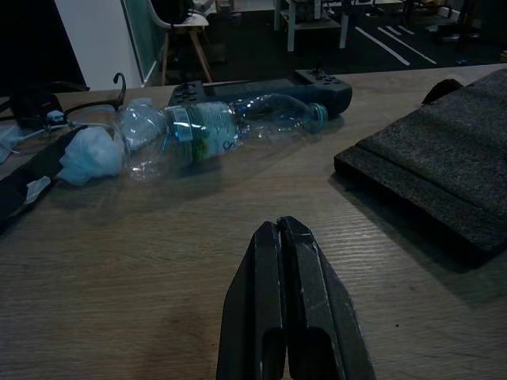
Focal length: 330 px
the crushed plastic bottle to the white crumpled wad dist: 11.1 cm
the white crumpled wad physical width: 5.6 cm
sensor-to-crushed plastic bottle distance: 28.0 cm
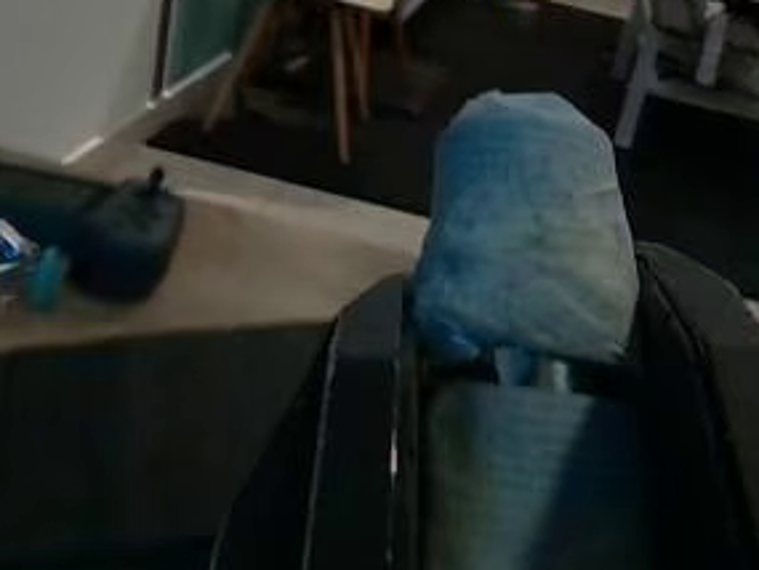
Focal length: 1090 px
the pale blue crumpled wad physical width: 1.9 cm
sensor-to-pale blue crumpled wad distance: 9.7 cm
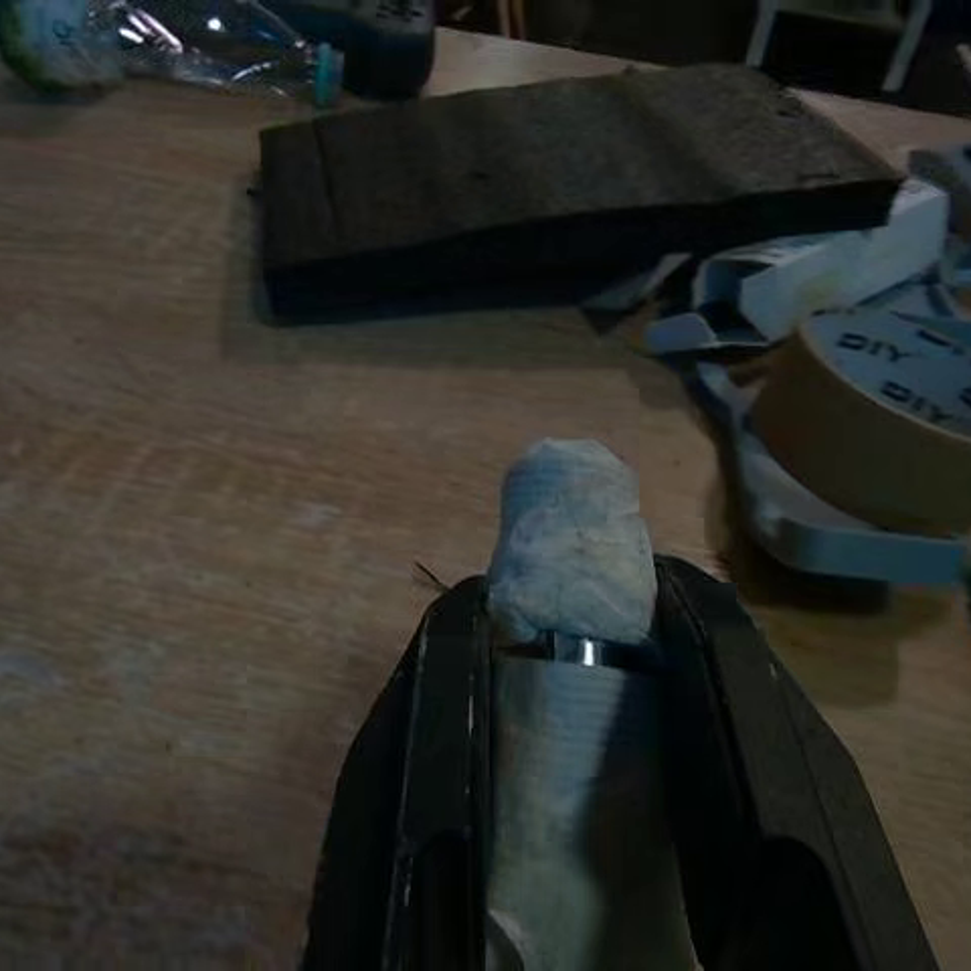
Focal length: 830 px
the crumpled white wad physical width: 1.9 cm
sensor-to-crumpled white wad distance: 9.9 cm
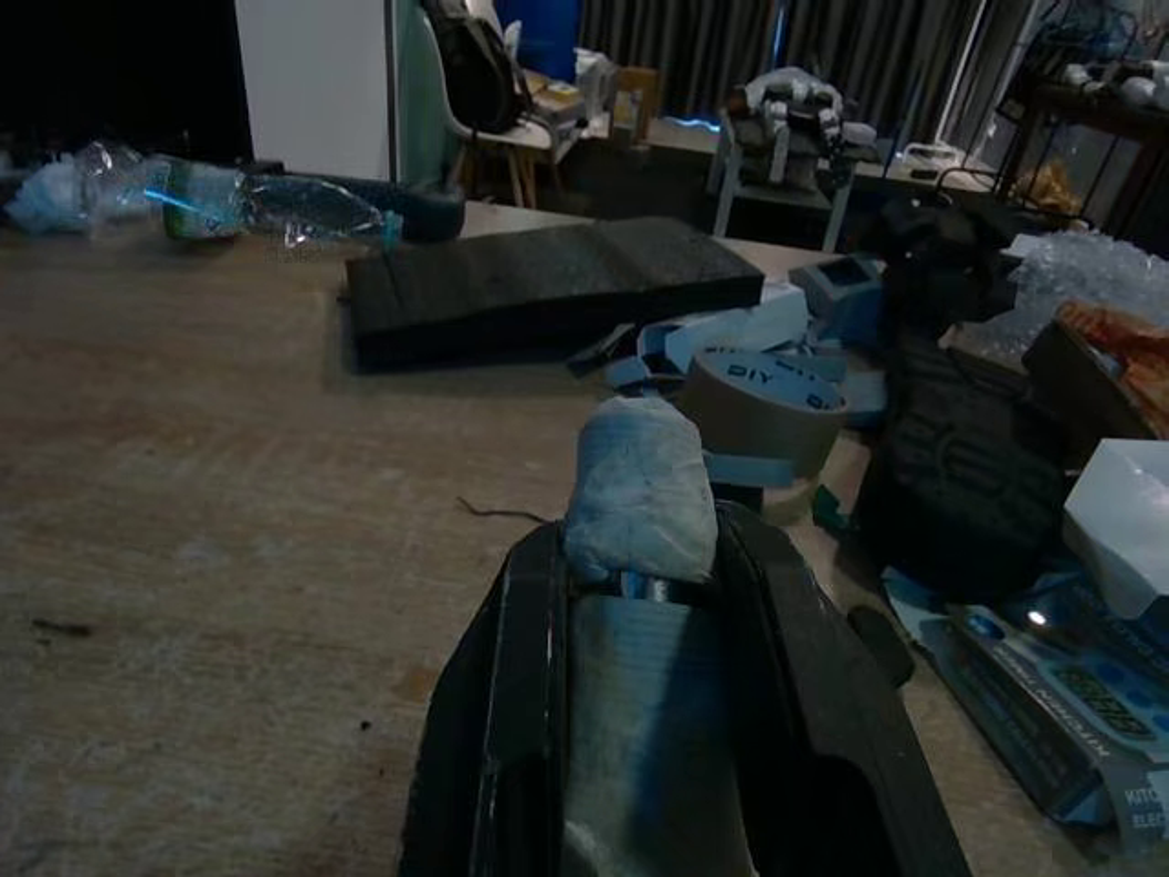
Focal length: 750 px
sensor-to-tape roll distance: 30.5 cm
